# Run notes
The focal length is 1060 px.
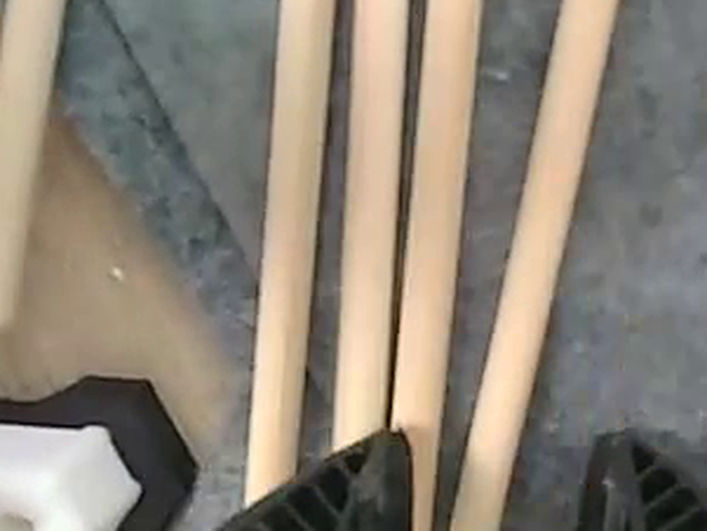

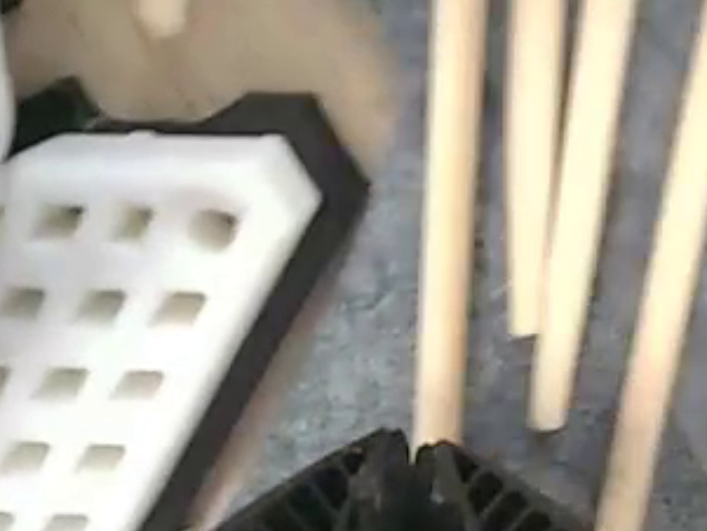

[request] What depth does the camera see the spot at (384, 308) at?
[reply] ~136 mm.
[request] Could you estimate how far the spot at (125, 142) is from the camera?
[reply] ~126 mm.
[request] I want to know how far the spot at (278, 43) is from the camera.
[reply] ~130 mm.
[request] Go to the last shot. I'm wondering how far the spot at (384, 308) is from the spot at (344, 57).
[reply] ~32 mm.
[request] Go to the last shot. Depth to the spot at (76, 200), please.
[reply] ~126 mm.
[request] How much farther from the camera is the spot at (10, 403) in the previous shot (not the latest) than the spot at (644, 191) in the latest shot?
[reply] 22 mm.
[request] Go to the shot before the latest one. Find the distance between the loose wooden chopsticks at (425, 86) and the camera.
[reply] ~126 mm.
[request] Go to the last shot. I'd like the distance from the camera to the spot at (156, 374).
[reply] ~134 mm.
